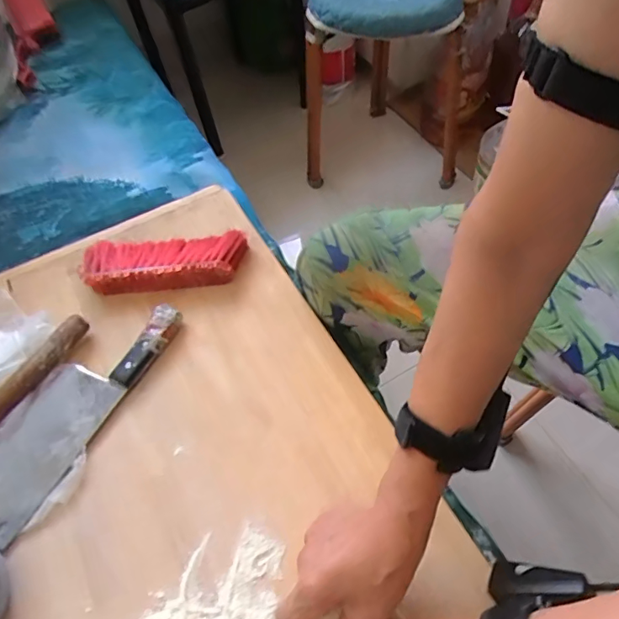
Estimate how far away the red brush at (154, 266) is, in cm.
58.9
